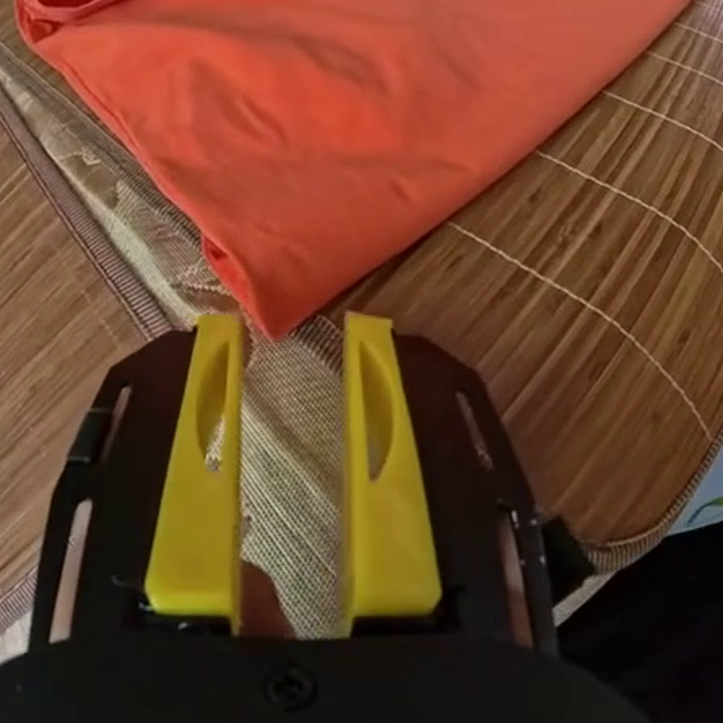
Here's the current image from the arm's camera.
(1) What's the camera's distance to point (333,127) in centimeters? Leave out the unit.
Solution: 23.4
(2) For this photo, is point (528,337) or point (350,25) closer to the camera?
Solution: point (528,337)
(3) Find which of point (257,415) and point (143,200) lies farther from the camera.
Solution: point (143,200)
(4) Work out how far point (132,195) is from point (257,415). (Unit: centimeters) Leave out the unit.
Solution: 16.7
